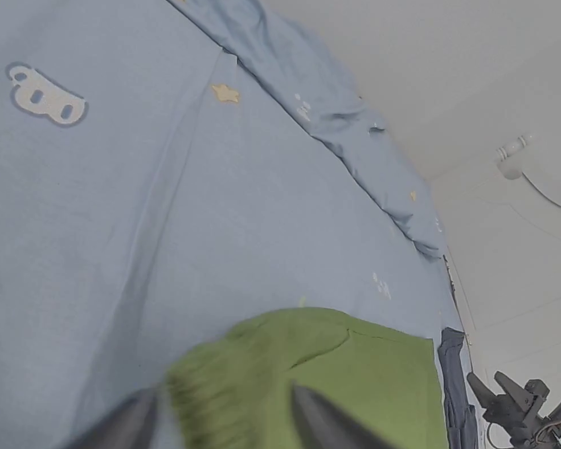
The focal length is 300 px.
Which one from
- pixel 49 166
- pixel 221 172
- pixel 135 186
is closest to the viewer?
pixel 49 166

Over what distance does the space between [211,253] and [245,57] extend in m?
0.314

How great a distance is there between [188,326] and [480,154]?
150.2cm

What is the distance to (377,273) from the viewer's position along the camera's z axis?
0.394 meters

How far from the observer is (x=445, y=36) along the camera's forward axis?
1.256m

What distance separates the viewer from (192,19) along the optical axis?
323mm

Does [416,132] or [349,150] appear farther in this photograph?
[416,132]

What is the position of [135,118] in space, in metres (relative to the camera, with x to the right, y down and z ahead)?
(-0.089, -0.069, 0.166)

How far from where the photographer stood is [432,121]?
160.2 cm

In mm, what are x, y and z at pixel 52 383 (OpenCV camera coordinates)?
(-74, 53, 71)

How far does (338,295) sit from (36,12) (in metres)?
0.334

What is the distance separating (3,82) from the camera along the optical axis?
0.327 feet

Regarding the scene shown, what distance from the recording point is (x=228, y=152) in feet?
0.772

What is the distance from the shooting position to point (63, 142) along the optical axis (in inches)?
4.62

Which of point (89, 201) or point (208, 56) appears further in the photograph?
point (208, 56)

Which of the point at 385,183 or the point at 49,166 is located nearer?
the point at 49,166

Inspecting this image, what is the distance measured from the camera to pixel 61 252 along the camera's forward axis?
0.316 feet

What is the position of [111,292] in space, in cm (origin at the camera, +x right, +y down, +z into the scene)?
(-6.9, 2.8, 10.6)

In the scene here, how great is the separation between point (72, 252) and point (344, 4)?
1507mm

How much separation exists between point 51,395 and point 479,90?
1.999 m

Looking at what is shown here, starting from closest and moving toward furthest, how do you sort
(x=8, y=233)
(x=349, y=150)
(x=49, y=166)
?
(x=8, y=233), (x=49, y=166), (x=349, y=150)

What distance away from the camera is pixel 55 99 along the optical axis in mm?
123

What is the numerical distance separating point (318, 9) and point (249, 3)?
104.7 cm
